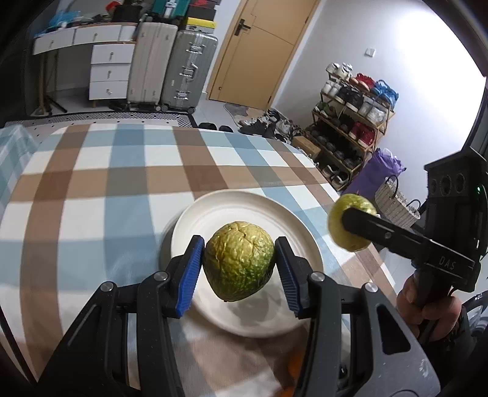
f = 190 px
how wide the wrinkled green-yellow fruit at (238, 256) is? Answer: Somewhere near 4.6 cm.
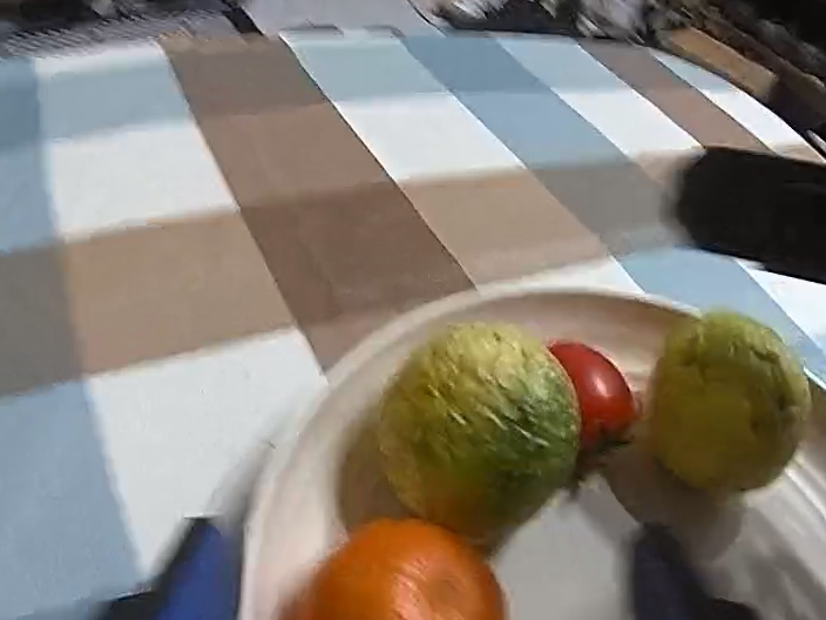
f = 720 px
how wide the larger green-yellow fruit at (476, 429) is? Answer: Somewhere near 4.6 cm.
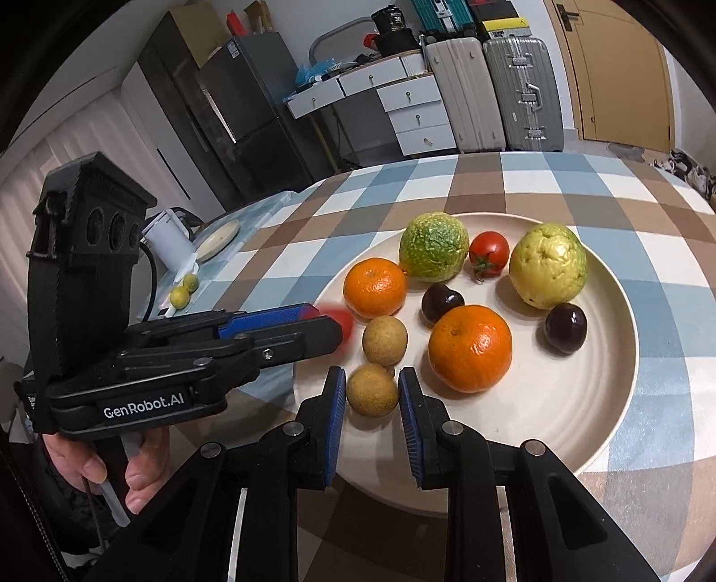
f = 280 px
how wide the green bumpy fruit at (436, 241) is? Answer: Somewhere near 4.4 cm.
